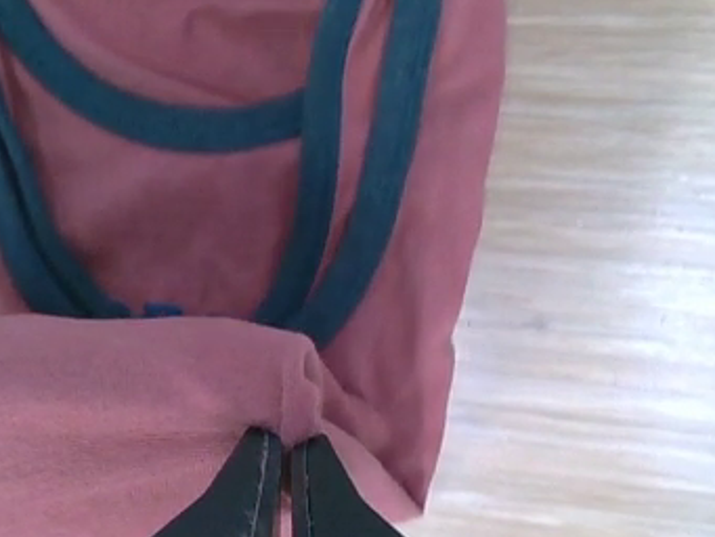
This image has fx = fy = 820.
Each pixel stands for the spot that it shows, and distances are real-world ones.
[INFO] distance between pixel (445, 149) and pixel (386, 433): 108 mm.
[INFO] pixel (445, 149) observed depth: 300 mm.
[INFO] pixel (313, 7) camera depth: 293 mm.
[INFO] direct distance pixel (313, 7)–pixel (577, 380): 166 mm.
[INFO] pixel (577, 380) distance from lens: 311 mm.
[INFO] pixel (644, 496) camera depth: 316 mm.
